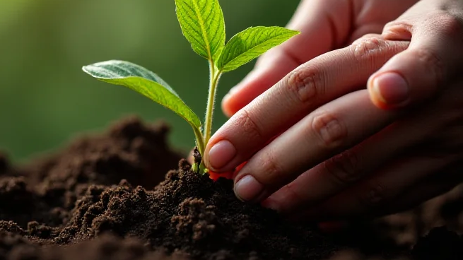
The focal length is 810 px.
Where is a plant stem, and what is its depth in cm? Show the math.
Position in the image: (208, 120)
Edges: (198, 171), (215, 65)
Apparent span = sqrt((215 - 198)^2 + (171 - 65)^2) = 107 px
Real span: about 4.2 cm
Distance = focal length * real span / apparent span = 810 * 4.2 / 107 = 31.8 cm
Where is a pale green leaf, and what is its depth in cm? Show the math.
Position in the image: (141, 85)
Edges: (88, 65), (199, 120)
Apparent span = sqrt((199 - 88)^2 + (120 - 65)^2) = 124 px
Real span: about 4.5 cm
Distance = focal length * real span / apparent span = 810 * 4.5 / 124 = 29.4 cm
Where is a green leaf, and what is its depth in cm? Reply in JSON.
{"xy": [196, 8], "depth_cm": 30.0}
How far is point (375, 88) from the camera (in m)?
0.29
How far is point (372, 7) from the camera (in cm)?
40.5
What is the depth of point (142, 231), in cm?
28.8
